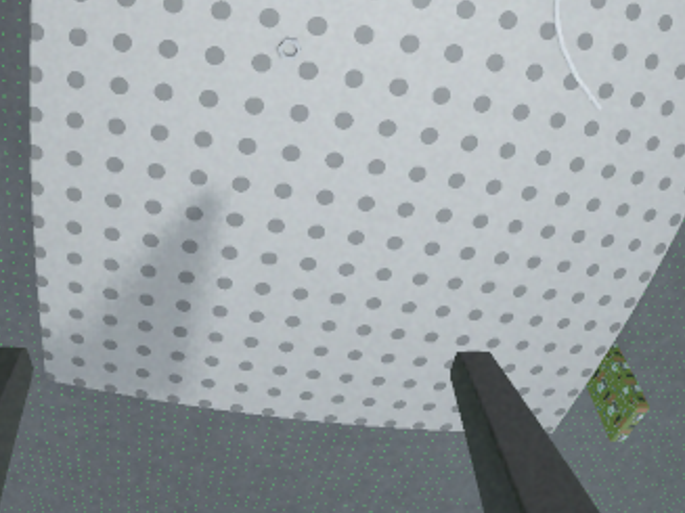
[INFO] the nut at (296,53) camera distance: 36.2 centimetres
[INFO] depth reading for the surface at (250,306): 48.8 centimetres
[INFO] farther one between the surface at (233,442) and the surface at (411,333): the surface at (233,442)
[INFO] range the surface at (411,333) to the nut at (296,53): 26.2 centimetres
[INFO] camera-to-surface at (625,484) distance: 214.3 centimetres
